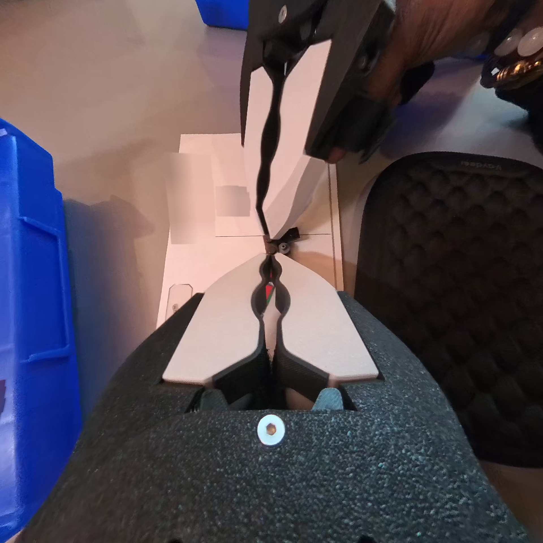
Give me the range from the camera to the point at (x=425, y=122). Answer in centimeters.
18.2 cm.
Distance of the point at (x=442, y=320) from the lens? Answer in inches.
5.1 in.
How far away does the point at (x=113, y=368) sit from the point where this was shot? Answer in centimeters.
15.2 cm.
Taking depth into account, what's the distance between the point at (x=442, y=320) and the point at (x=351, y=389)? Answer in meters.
0.101 m.
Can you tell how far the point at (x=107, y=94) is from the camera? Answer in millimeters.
213 mm.
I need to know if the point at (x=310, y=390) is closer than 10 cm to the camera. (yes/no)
Yes.
